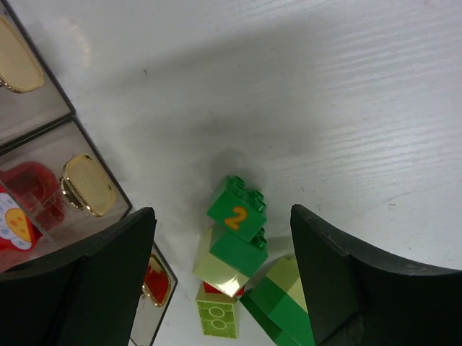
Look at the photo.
How far in front of the tool tip does the green brick at [238, 208] sit along the gripper's pointing direction, ignoring sideways offset?
approx. 0.5 inches

i need the depth for the lime brick at [217, 308]
approx. 9.2 inches

